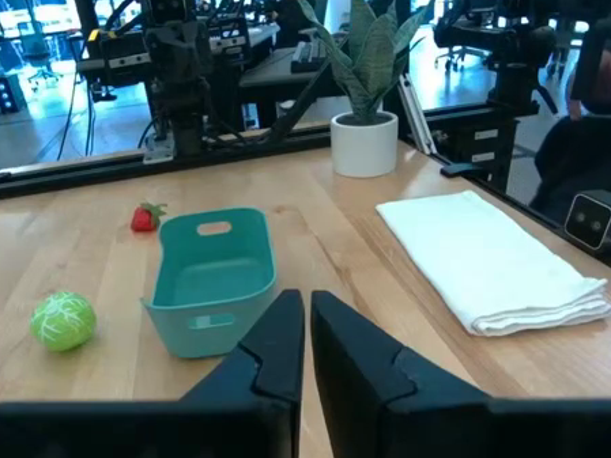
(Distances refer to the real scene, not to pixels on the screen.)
Measure the spot at pixel <478, 309> to the spot at pixel <418, 23>, straight line.
=> 0.405 m
distance from camera to the spot at pixel <455, 363>?
=> 0.324 m
Which is nearer to the camera, would you say: the spot at pixel <242, 102> or the spot at pixel <478, 309>?
=> the spot at pixel <478, 309>
Estimate the distance from the camera to the spot at pixel <162, 173>.
=> 0.732 m
Out of the spot at pixel <18, 79> and the spot at pixel <523, 91>, which is closer in?
=> the spot at pixel <523, 91>
How far does the camera sit from the spot at pixel <418, 23>?
=> 0.590 m
The spot at pixel <18, 79> to the spot at pixel <455, 363>, how far?
=> 5.429 m
What's the distance between the spot at pixel <242, 102> and the spot at pixel <523, 91>?
=> 0.635 m
